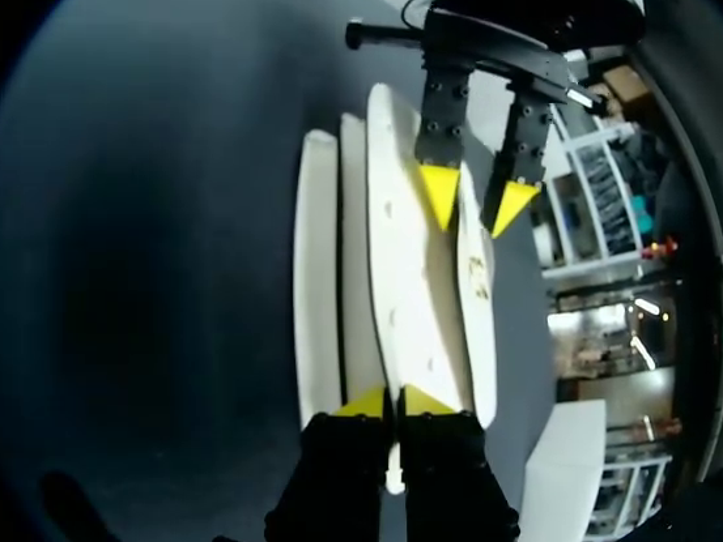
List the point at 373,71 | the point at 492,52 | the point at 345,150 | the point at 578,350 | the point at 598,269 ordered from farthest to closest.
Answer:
the point at 578,350 → the point at 598,269 → the point at 373,71 → the point at 345,150 → the point at 492,52

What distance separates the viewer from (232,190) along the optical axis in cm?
12.6

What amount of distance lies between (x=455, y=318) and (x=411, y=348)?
4.1cm

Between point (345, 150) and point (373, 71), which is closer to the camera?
point (345, 150)

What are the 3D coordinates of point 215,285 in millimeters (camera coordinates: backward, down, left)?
(-112, 6, 66)

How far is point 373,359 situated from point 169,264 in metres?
0.099

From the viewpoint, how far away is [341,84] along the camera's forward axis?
20.2cm

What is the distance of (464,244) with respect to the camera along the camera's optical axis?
0.525 feet

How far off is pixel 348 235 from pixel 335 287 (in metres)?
0.028

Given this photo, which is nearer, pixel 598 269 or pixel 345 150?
pixel 345 150

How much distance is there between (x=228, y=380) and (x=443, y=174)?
0.481 ft

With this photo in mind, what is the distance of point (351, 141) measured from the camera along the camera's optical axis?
6.57 inches

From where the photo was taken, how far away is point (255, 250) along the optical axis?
13.0cm

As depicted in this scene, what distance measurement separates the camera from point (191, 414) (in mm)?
90

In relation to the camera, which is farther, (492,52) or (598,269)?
(598,269)

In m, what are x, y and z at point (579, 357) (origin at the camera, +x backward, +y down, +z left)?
(-2.942, 1.238, -3.109)

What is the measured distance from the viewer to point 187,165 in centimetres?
11.0

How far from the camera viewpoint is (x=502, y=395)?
0.957 feet

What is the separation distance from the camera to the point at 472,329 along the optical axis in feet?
0.499

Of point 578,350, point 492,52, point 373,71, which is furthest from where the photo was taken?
point 578,350

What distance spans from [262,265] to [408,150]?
10.4cm

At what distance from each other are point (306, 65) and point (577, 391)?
182.33 inches

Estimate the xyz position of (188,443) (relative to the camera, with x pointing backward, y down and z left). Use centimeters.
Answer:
(-8.4, 7.1, 7.7)
